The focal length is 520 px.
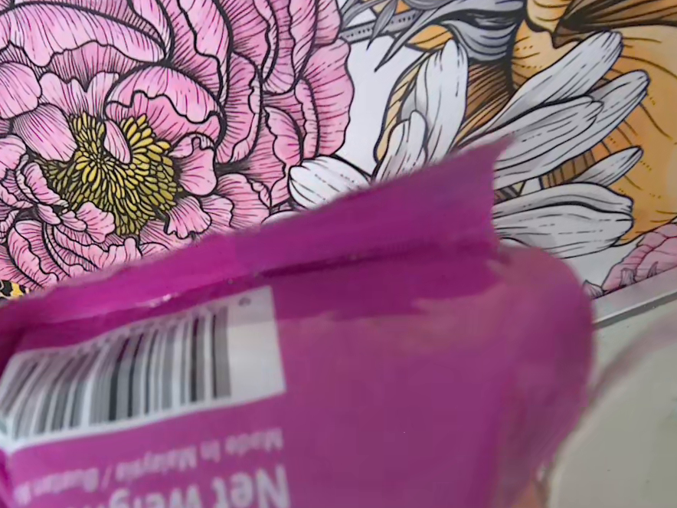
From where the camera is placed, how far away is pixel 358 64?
35.5cm

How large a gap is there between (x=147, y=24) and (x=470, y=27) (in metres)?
0.19

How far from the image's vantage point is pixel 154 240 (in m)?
0.40

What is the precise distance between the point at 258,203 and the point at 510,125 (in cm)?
17.4

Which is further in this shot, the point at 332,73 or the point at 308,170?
the point at 308,170

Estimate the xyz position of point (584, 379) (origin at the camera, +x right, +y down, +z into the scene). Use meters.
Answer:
(0.032, 0.017, 0.077)

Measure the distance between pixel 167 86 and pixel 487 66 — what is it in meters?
0.20

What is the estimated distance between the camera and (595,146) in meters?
0.41

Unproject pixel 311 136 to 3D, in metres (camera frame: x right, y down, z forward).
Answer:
(-0.022, -0.072, 0.375)

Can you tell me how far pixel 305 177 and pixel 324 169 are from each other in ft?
0.04

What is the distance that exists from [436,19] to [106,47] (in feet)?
0.65

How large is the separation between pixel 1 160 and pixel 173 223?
0.431ft

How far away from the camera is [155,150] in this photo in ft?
1.19

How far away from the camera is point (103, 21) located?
316 millimetres

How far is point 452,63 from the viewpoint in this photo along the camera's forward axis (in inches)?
14.33

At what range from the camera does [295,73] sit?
1.154ft

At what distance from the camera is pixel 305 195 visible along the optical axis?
40.0 centimetres

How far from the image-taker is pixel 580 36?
0.37m

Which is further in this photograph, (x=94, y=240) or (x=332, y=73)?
(x=94, y=240)

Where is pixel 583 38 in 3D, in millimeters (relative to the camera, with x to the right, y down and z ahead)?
(136, -112, 370)
